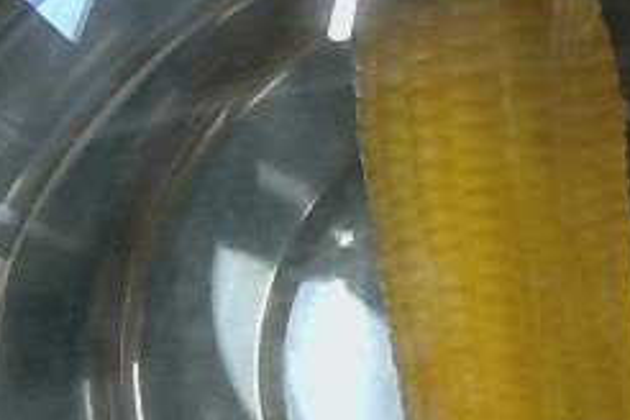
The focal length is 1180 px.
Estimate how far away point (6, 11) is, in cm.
16.5
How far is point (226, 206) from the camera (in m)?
0.236
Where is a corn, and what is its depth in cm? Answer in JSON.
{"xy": [492, 131], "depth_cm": 21.1}
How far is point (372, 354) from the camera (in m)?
0.276
